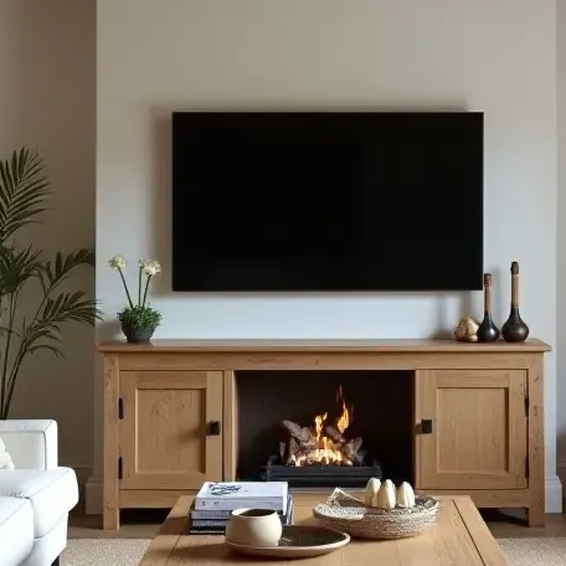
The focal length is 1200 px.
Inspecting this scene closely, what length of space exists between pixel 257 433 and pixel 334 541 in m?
2.49

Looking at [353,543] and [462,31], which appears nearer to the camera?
[353,543]

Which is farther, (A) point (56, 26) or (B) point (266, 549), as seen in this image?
(A) point (56, 26)

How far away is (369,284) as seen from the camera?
5654 millimetres

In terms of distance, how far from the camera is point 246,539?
324 centimetres

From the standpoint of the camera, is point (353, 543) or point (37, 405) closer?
point (353, 543)

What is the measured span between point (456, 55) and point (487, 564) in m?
3.11

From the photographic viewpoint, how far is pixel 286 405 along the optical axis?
5.79 m

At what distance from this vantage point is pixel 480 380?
17.6 ft

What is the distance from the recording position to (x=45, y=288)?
238 inches

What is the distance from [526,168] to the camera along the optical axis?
568 centimetres

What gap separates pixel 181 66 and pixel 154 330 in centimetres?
125

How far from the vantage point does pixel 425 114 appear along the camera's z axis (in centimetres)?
560

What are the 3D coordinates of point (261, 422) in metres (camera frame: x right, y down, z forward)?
(-0.10, 0.67, 5.80)

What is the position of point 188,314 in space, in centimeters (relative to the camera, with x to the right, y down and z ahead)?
(-45, 15, 572)

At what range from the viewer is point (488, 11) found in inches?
222

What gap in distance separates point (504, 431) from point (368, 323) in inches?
32.5

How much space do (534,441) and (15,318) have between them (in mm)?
2628

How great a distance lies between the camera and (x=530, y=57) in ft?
18.5

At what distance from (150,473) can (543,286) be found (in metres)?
2.03

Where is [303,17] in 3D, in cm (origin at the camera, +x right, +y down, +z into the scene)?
(10, -125, 567)
